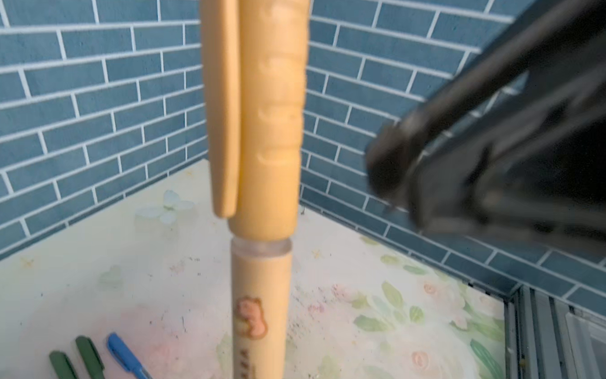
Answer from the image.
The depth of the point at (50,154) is 43.1 centimeters.
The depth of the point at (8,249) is 41.1 centimeters.
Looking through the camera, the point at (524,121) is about 6.9 centimeters away.
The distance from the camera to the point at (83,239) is 47.2 centimeters.
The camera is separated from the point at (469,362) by 47.0 centimeters.
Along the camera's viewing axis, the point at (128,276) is 43.6 centimeters out.
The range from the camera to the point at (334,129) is 68.7 centimeters.
